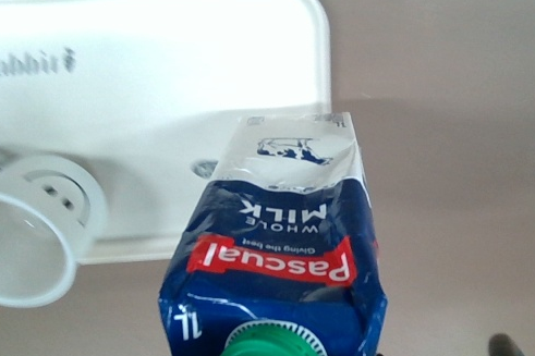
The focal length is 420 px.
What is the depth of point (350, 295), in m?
0.12
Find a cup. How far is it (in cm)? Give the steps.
Position in the image: (19, 248)
Edges: (32, 156), (32, 306)
Size in pixels = 306 − 156 = 150 px
Real size ≈ 11.9 cm
Distance from the camera = focal length × real size ÷ size in pixels = 420 × 11.9 ÷ 150 = 33.3 cm
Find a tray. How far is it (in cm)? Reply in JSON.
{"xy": [133, 84], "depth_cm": 32.6}
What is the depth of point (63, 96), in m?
0.33
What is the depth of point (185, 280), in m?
0.12
